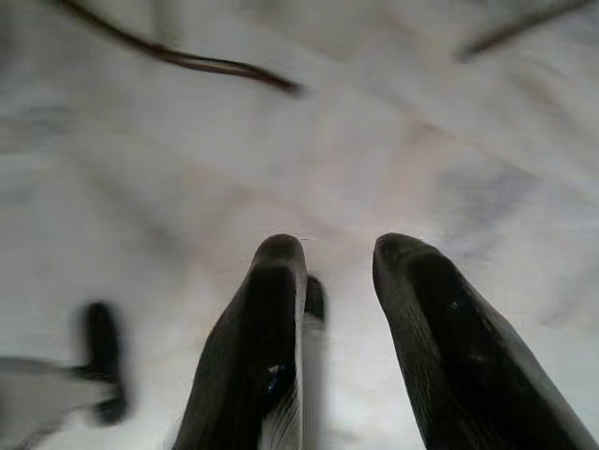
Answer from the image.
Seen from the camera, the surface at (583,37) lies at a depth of 771 mm.
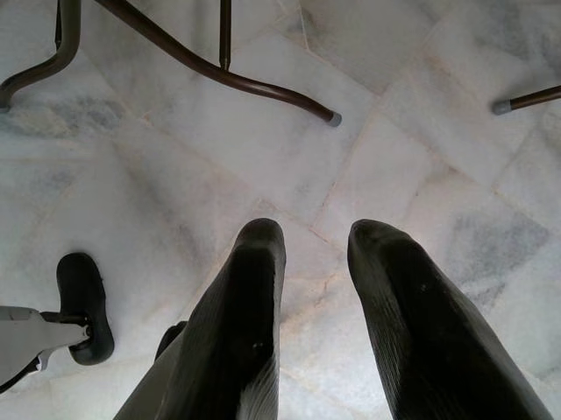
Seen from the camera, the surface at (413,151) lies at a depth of 699 mm.
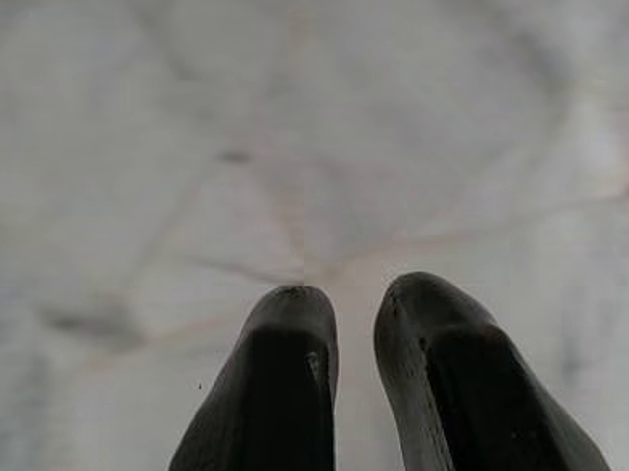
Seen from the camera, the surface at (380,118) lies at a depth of 831 mm.
